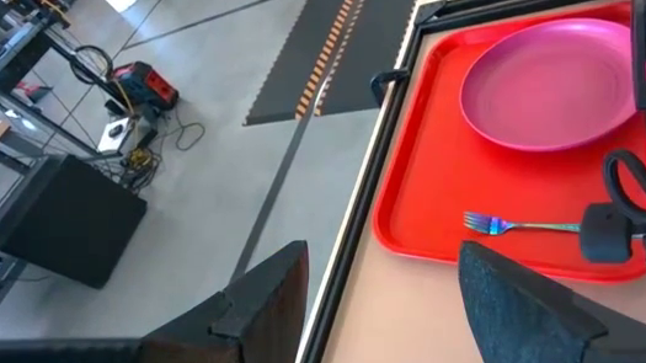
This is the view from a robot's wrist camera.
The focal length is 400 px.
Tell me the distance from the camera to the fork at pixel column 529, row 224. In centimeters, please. 48
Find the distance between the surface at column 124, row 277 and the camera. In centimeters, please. 251
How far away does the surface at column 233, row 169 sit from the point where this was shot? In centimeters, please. 258
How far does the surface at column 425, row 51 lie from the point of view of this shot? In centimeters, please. 81
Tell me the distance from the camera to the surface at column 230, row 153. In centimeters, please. 270
